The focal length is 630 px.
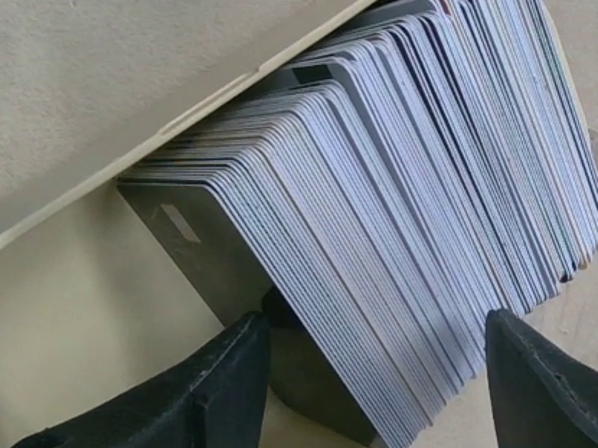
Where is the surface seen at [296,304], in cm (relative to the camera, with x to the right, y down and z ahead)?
(0.0, 1.7, 13.0)

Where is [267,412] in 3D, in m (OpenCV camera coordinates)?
(-0.009, 0.055, 0.184)

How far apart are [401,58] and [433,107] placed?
0.013m

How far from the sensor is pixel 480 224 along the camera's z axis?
0.147 m

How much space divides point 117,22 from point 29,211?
6.1 centimetres

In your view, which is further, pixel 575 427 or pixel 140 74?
pixel 140 74

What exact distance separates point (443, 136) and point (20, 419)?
0.425 feet

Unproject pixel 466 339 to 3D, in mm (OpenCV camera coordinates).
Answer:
(42, 29, 152)

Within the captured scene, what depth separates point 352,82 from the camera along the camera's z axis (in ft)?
0.415

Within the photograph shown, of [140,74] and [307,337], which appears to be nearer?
[307,337]

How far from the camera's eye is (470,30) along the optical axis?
13.5cm

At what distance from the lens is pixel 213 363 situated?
108mm

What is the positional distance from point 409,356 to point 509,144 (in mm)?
56

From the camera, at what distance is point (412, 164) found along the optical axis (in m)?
0.136

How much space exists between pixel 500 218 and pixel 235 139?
0.066 m

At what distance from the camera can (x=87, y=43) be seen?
16.2 centimetres

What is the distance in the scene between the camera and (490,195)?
145mm

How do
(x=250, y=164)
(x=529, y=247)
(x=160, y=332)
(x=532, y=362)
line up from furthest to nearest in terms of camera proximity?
(x=160, y=332)
(x=529, y=247)
(x=250, y=164)
(x=532, y=362)

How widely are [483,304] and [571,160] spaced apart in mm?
44

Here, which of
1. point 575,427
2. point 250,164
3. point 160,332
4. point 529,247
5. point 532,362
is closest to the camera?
point 575,427

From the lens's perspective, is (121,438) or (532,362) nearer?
(121,438)

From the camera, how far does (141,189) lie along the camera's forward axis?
0.150 meters

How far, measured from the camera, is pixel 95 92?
16.5cm
